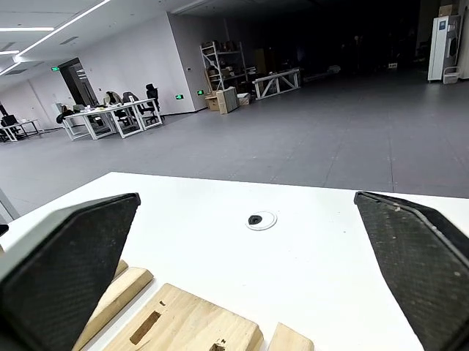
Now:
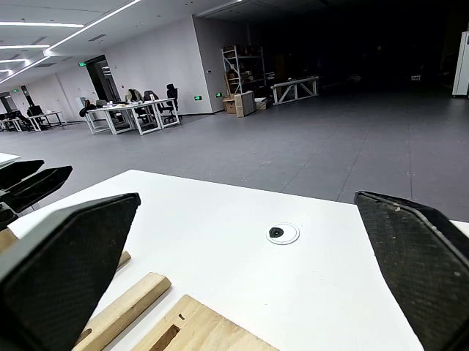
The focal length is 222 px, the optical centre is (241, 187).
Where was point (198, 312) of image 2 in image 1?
[178, 298]
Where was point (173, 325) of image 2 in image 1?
[154, 312]
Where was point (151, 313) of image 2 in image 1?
[134, 305]
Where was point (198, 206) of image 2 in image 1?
[179, 201]
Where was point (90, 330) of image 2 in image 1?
hidden
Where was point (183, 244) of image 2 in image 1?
[165, 238]
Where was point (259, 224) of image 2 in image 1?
[239, 214]
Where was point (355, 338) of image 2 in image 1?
[326, 306]
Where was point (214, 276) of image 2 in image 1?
[195, 264]
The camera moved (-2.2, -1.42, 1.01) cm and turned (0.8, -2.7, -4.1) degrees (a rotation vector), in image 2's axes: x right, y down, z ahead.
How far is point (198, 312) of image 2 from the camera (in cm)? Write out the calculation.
Match in image 1: (178, 298)
Lens distortion: small
With the camera's turn undone = (178, 298) rotated by (-0.8, 2.7, 4.1) degrees = (181, 296)
Disparity in x = 181 − 198 = -17 px
Pixels from centre = 181 − 241 = -60 px
Depth = (focal length × move right − pixels from centre × move ahead) ÷ disparity = (222 × (-2.2) − (-60) × 1.01) ÷ (-17) = (-488.4 − (-60.6)) ÷ (-17) = -427.8 ÷ (-17) = 25.2 cm
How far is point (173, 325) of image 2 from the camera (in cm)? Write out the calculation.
Match in image 1: (154, 312)
Lens distortion: small
With the camera's turn undone = (154, 312) rotated by (-0.8, 2.7, 4.1) degrees = (157, 308)
Disparity in y = 308 − 325 = -17 px
Pixels from centre = 308 − 187 = 121 px
Depth = (focal length × move down − pixels from centre × move ahead) ÷ disparity = (222 × (-1.42) − 121 × 1.01) ÷ (-17) = (-315.24 − 122.21) ÷ (-17) = -437.45 ÷ (-17) = 25.7 cm
